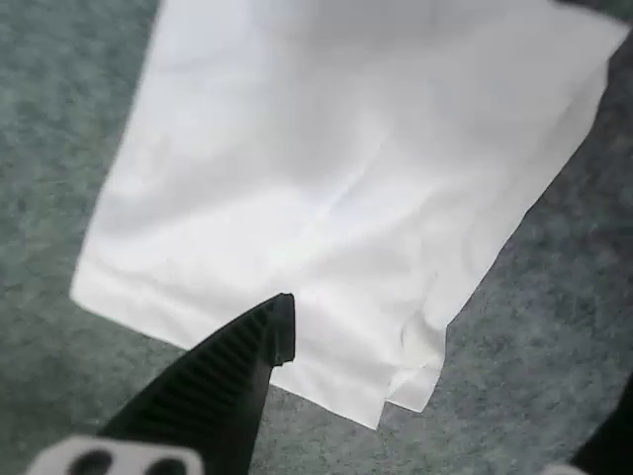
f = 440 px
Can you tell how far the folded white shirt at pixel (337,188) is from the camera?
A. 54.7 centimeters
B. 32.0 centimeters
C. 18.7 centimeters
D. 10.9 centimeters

C.

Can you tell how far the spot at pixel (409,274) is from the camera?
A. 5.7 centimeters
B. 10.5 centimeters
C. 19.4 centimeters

C.

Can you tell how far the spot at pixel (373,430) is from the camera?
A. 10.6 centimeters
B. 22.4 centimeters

B.

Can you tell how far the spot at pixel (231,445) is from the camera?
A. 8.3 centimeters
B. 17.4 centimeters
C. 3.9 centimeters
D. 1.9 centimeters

A.

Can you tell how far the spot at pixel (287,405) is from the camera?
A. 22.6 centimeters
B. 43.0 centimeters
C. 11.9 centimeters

A.

